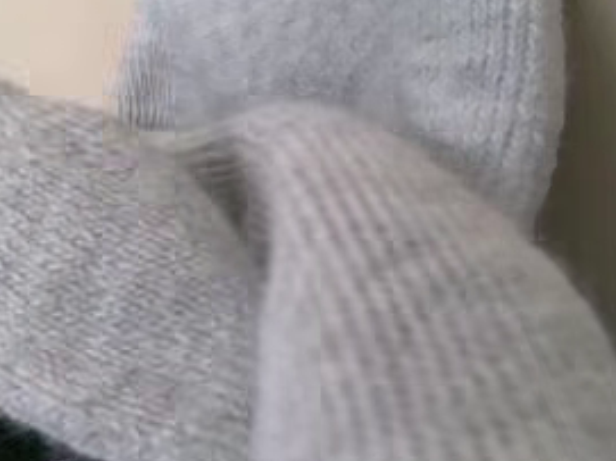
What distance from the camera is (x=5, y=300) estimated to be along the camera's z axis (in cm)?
6.6

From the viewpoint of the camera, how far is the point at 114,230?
0.067 m

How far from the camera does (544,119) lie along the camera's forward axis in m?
0.088

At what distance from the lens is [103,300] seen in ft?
0.213

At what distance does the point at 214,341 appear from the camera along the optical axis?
0.064 meters

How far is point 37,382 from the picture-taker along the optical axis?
0.064 m

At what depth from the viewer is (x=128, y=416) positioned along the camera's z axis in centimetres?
6.3

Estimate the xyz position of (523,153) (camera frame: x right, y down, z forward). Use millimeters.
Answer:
(21, -7, 88)

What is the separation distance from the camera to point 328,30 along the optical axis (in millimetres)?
123

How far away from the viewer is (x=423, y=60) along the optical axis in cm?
10.0
